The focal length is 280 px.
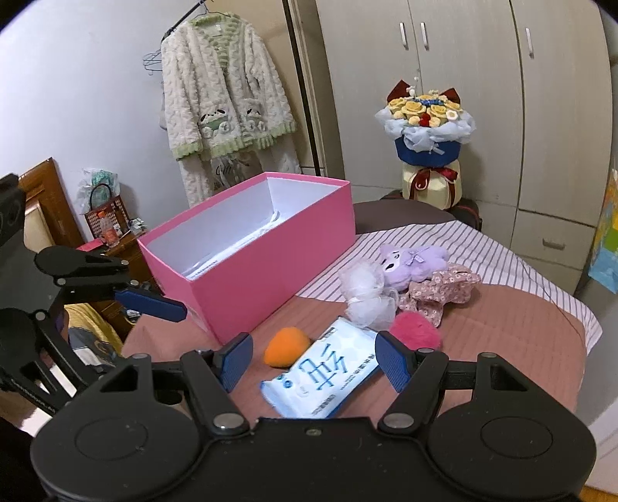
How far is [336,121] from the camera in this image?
125.1cm

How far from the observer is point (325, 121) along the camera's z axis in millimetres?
1213

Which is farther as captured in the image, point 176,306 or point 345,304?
point 345,304

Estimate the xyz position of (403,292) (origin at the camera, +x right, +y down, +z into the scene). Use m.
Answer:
(0.116, 0.025, 0.356)

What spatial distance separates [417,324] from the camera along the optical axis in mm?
277

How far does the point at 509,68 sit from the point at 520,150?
0.908 feet

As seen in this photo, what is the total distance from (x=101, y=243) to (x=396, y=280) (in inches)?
51.34

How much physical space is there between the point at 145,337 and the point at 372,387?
0.334 m

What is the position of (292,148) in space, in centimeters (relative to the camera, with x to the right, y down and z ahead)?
(-9.8, -60.8, 131.3)

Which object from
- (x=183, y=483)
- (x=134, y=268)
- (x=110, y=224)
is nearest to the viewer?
(x=183, y=483)

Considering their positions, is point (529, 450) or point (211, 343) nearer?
point (529, 450)

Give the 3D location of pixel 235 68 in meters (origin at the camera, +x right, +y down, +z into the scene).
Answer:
(-0.322, -0.848, 0.942)

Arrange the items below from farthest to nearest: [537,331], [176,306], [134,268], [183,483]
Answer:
[134,268] → [537,331] → [176,306] → [183,483]

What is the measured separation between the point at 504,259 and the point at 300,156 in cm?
115.7

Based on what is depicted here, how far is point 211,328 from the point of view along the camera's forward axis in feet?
1.012

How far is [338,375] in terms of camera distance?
0.261 meters

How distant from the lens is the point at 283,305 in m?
0.389

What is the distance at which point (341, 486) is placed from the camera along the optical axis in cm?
3.9

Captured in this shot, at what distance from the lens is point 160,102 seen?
127.0 centimetres

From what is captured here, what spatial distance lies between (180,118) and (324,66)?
69.5 cm

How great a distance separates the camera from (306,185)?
0.487 meters

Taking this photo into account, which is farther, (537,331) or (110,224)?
(110,224)

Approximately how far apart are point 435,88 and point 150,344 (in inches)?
40.75
